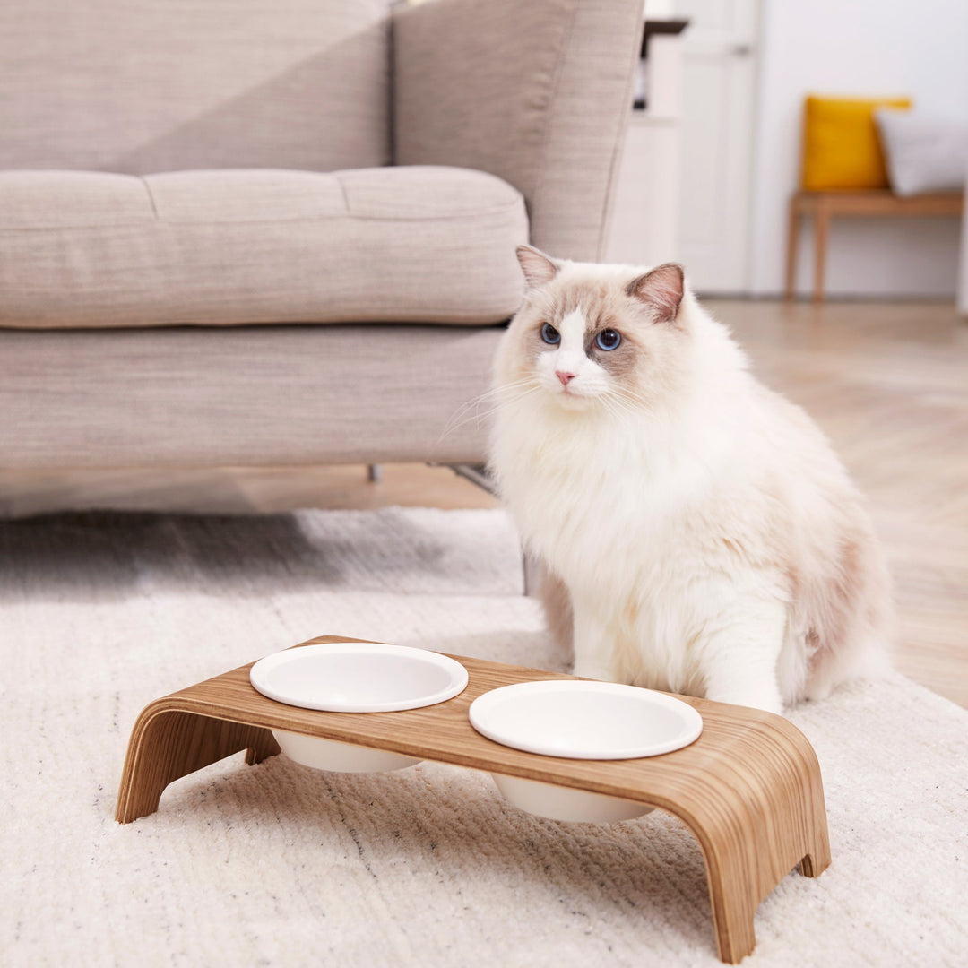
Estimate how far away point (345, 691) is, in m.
0.934
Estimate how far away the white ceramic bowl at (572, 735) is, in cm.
85.4
